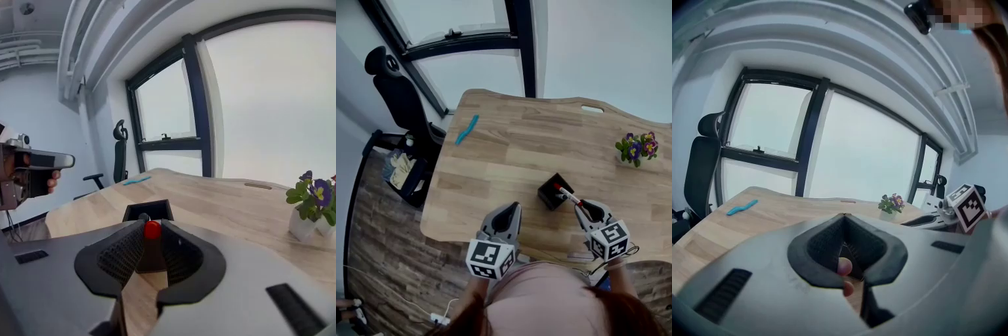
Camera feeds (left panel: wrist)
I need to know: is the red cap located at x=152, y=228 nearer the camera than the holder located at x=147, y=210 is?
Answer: yes
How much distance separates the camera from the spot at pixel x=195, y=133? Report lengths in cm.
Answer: approximately 93.6 cm
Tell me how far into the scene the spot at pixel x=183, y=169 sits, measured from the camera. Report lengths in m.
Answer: approximately 1.107 m
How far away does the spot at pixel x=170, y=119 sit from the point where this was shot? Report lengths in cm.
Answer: approximately 105.6 cm
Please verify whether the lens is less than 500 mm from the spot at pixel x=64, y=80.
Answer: no
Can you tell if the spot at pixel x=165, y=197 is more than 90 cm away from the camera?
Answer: no
